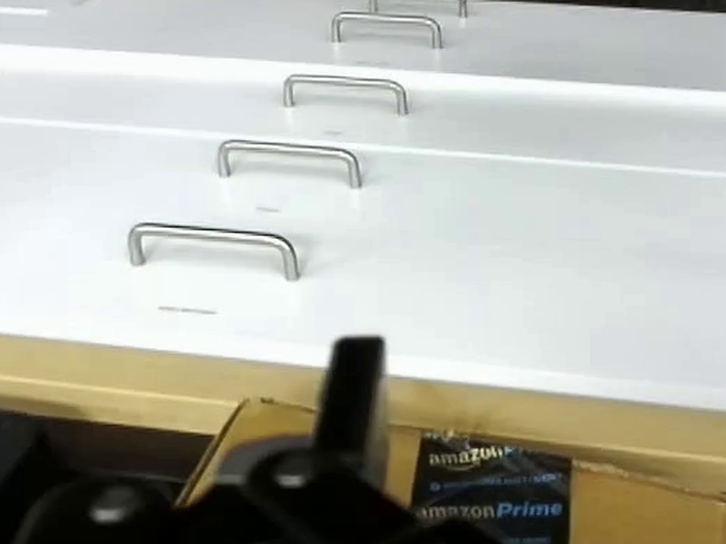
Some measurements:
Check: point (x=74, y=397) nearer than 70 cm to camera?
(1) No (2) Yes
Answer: 2
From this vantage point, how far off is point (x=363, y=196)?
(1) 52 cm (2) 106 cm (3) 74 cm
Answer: 3
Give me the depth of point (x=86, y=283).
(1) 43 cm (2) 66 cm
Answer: 2
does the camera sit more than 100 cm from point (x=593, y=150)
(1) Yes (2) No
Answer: 2
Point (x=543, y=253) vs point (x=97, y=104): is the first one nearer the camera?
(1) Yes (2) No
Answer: 1
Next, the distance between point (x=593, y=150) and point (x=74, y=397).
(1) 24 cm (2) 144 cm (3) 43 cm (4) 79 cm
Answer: 3
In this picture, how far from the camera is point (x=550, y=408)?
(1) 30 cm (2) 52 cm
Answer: 2
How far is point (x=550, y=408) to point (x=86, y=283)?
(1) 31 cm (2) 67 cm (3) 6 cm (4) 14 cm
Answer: 1
